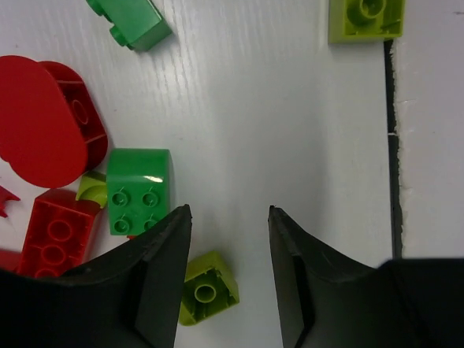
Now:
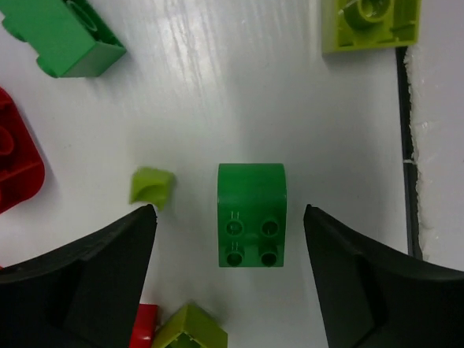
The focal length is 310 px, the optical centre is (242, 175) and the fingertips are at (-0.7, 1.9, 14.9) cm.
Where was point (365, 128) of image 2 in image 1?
[359, 105]
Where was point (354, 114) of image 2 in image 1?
[351, 93]
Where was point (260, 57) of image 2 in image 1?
[279, 42]
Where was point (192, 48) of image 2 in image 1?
[225, 33]
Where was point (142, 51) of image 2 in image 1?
[184, 33]
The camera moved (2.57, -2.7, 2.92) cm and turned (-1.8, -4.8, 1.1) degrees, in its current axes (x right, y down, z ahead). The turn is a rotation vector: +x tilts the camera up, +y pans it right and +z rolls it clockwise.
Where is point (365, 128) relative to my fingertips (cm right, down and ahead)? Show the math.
Same point in image 1: (359, 105)
Lens distortion: small
Corrected for the turn = (359, 105) rotated by (1.8, 4.8, -1.1) degrees = (389, 89)
Disparity in y = 89 - 128 = -39 px
Pixels from centre = 89 - 175 = -86 px
Depth = (focal length · move down - pixels from centre · move ahead) / disparity = (310 · (-2.7) - (-86) · 2.92) / (-39) = (-837 - (-251.12)) / (-39) = -585.88 / (-39) = 15.0 cm
Right of the camera = (x - centre x) · depth / focal length = (365 - 242) · 15.0 / 310 = 6.0 cm
Down from the camera = (y - centre y) · depth / focal length = (128 - 175) · 15.0 / 310 = -2.3 cm
From the fingertips = (right, down, depth) - fingertips = (6.0, -2.3, 15.0) - (-0.7, 1.9, 14.9) = (6.7, -4.2, 0.1) cm
Between the fingers? no
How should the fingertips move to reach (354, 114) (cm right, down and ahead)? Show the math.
Same point in image 1: (351, 93)
Lens distortion: small
Corrected for the turn = (351, 93) rotated by (1.8, 4.8, -1.1) degrees = (381, 77)
Disparity in y = 77 - 114 = -37 px
Pixels from centre = 77 - 175 = -98 px
Depth = (focal length · move down - pixels from centre · move ahead) / disparity = (310 · (-2.7) - (-98) · 2.92) / (-37) = (-837 - (-286.16)) / (-37) = -550.84 / (-37) = 14.9 cm
Right of the camera = (x - centre x) · depth / focal length = (354 - 242) · 14.9 / 310 = 5.4 cm
Down from the camera = (y - centre y) · depth / focal length = (114 - 175) · 14.9 / 310 = -2.9 cm
From the fingertips = (right, down, depth) - fingertips = (5.4, -2.9, 14.9) - (-0.7, 1.9, 14.9) = (6.1, -4.8, 0.0) cm
Between the fingers? no
